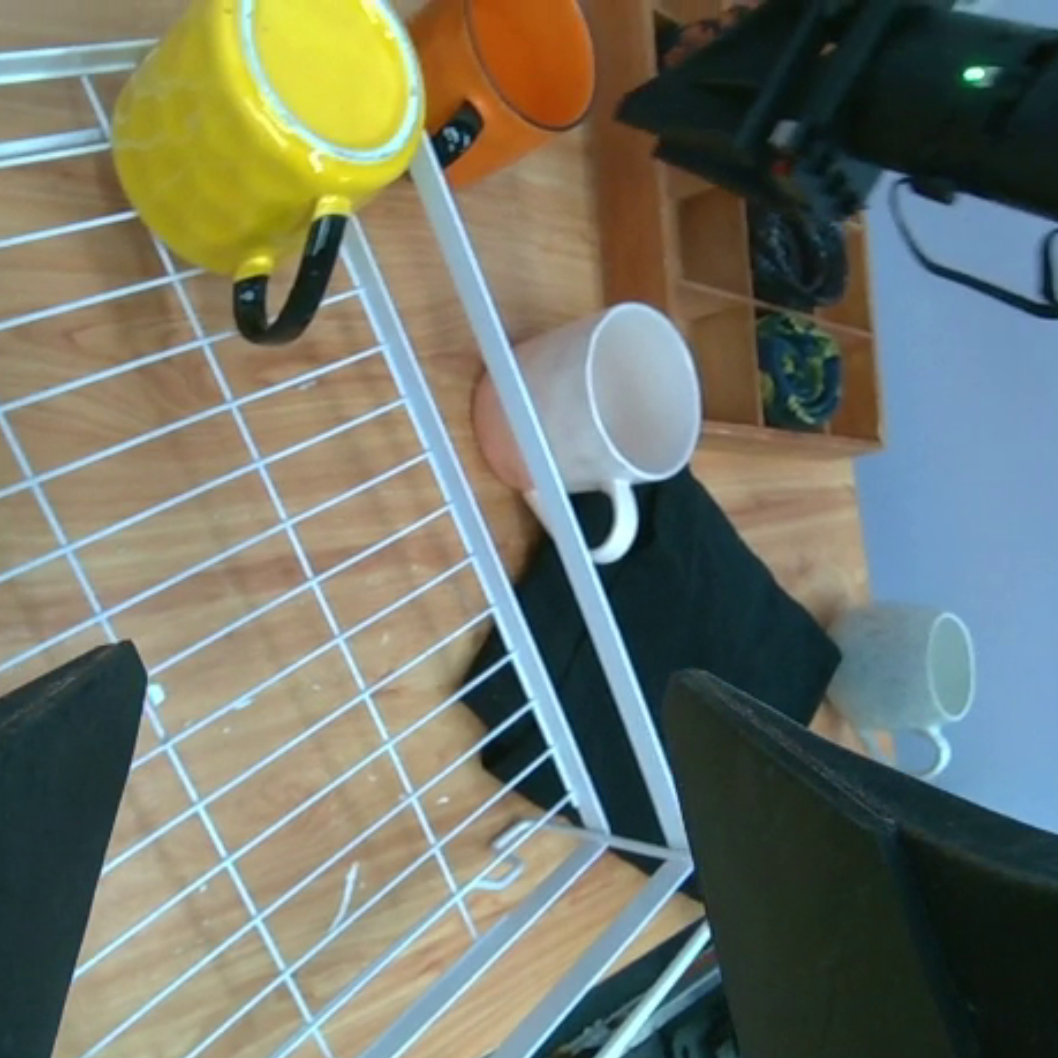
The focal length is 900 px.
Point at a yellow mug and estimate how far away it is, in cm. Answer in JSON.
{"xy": [275, 114], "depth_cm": 27.5}
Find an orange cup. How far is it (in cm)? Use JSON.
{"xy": [494, 121], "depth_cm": 41.0}
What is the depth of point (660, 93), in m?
0.392
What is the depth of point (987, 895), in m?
0.066
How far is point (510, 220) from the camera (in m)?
0.521
